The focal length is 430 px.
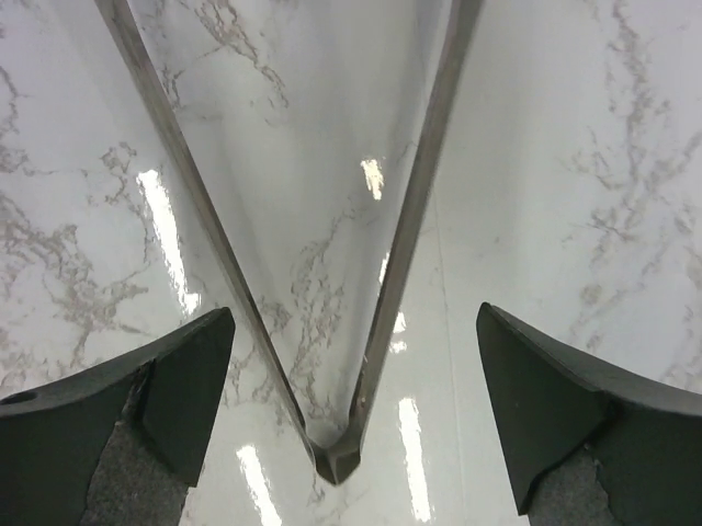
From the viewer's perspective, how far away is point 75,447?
0.221ft

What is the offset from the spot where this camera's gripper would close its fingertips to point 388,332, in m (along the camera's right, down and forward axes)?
(0.017, 0.014, 0.056)

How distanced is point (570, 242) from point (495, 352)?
0.354 feet

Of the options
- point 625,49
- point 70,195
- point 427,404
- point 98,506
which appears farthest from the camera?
point 427,404

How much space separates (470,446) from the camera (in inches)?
9.56

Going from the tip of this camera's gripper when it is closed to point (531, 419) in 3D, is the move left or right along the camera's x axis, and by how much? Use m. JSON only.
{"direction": "right", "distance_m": 0.044}

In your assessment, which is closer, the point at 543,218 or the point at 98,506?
the point at 98,506

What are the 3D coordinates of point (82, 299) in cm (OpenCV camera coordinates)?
(-11.0, 1.4, 17.0)

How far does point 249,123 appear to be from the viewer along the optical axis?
6.36 inches

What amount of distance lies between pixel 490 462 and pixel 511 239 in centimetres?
13.8

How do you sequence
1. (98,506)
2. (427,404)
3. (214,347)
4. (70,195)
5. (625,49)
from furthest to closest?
(427,404)
(625,49)
(70,195)
(214,347)
(98,506)

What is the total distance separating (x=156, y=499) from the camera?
9.4 centimetres

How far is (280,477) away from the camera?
8.73 inches

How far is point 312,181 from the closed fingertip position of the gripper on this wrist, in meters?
0.060

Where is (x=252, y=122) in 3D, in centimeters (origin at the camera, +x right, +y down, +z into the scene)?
(-3.9, -5.4, 16.2)

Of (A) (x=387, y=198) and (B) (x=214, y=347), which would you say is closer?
(B) (x=214, y=347)

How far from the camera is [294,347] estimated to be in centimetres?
19.8

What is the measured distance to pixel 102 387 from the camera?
8.1 centimetres

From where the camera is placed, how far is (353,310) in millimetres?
198

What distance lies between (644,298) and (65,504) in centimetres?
26.3

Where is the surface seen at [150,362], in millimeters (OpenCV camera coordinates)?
(-46, 22, 95)

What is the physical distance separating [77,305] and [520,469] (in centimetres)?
17.0

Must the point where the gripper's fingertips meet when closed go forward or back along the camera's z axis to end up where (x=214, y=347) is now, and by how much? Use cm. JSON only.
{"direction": "back", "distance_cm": 1.8}

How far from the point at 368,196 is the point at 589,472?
0.422ft

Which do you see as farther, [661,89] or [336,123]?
[661,89]

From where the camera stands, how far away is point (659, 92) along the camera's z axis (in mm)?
193

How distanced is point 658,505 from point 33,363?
0.210 metres
